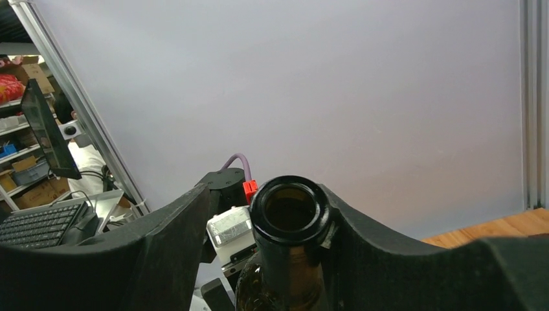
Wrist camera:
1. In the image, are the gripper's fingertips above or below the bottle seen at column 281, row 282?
Above
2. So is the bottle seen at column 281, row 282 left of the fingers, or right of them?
Right
